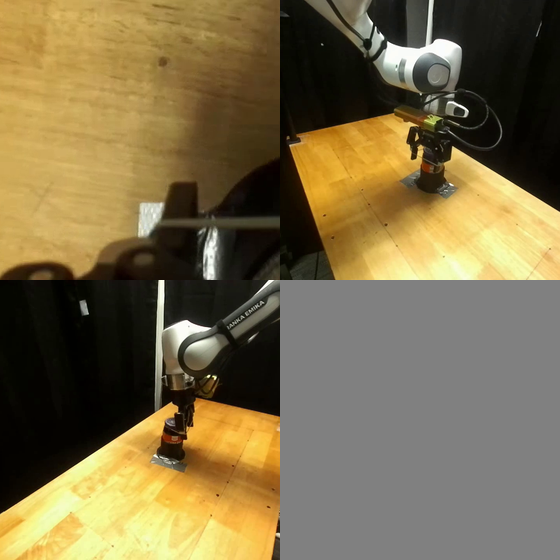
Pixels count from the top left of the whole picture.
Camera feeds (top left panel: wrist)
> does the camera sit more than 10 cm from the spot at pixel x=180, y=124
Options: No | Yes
Yes
